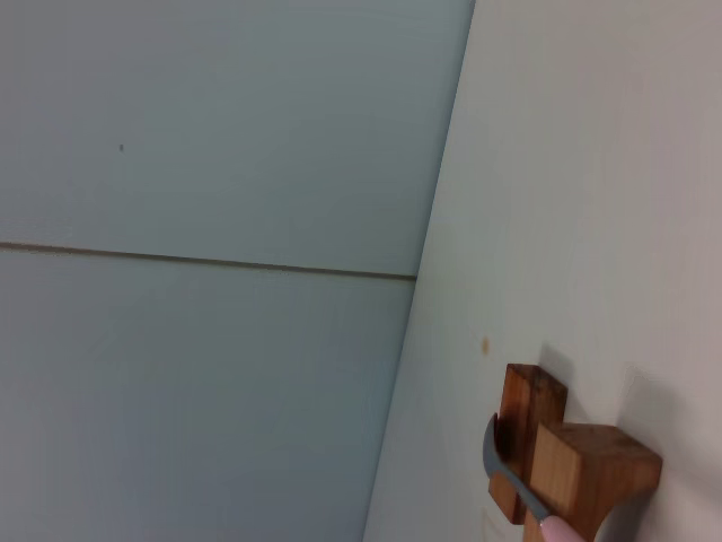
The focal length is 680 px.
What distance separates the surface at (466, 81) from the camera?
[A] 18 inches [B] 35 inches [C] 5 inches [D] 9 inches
[A] 18 inches
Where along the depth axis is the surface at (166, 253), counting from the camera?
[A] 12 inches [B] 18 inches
[B] 18 inches
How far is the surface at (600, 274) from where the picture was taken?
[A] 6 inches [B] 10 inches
[B] 10 inches
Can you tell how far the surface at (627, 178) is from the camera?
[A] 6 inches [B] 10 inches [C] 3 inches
[B] 10 inches
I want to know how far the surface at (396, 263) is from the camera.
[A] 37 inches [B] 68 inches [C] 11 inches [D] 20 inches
[D] 20 inches
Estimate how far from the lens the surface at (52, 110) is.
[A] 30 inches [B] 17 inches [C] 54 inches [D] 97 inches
[B] 17 inches
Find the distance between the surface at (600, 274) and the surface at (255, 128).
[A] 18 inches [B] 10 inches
[B] 10 inches
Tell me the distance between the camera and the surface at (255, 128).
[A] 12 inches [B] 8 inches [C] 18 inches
[C] 18 inches
